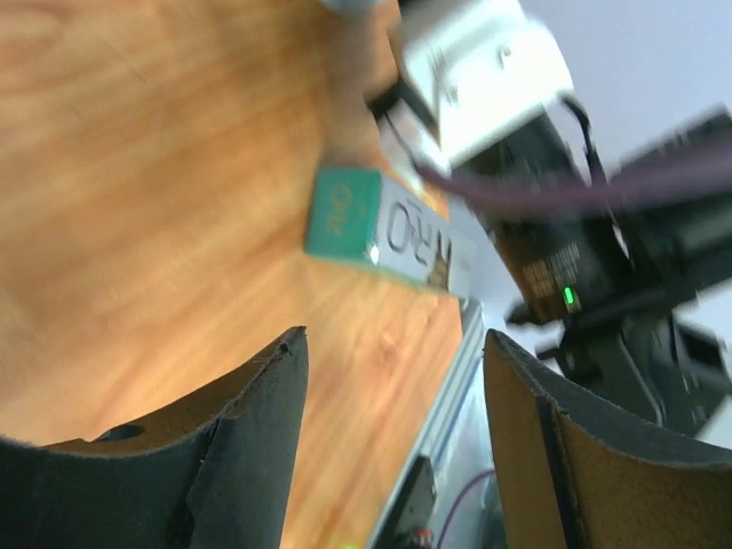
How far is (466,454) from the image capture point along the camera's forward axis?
1.890 feet

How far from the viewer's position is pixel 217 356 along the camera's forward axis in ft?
0.715

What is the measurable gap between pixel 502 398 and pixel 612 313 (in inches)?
5.58

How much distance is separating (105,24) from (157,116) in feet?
0.101

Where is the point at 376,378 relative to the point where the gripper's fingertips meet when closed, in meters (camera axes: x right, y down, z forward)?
(-0.001, 0.057, 0.211)

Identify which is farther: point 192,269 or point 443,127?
point 192,269

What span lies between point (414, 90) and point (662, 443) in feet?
0.411

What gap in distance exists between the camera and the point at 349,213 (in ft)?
0.835

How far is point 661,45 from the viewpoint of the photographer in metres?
0.377

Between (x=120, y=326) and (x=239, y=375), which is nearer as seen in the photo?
(x=239, y=375)

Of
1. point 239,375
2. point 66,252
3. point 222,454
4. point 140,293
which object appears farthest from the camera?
point 140,293

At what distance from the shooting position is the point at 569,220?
227mm

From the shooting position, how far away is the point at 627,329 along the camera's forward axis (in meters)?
0.222

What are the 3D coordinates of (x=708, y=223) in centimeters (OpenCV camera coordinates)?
(14.4, -2.1, 19.6)

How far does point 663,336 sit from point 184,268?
226mm

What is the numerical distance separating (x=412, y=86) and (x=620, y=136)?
1.148 feet

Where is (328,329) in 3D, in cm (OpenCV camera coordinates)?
(-2.2, 3.3, 29.7)

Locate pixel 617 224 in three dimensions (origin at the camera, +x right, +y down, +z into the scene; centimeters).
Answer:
(11.7, -2.3, 22.1)

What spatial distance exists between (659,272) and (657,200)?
0.114ft

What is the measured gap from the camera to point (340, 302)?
1.002 feet

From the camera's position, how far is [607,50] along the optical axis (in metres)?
0.395

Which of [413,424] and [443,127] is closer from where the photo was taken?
[443,127]

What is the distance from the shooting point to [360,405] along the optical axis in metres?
0.341

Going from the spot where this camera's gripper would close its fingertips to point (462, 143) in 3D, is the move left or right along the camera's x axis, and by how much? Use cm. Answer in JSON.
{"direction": "right", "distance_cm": 2.5}

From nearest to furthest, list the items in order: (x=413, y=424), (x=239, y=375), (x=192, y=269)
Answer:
(x=239, y=375)
(x=192, y=269)
(x=413, y=424)

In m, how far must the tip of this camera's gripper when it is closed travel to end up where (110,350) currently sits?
0.099

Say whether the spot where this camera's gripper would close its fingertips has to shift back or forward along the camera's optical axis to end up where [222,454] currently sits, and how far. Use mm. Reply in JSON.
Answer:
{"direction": "back", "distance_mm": 72}
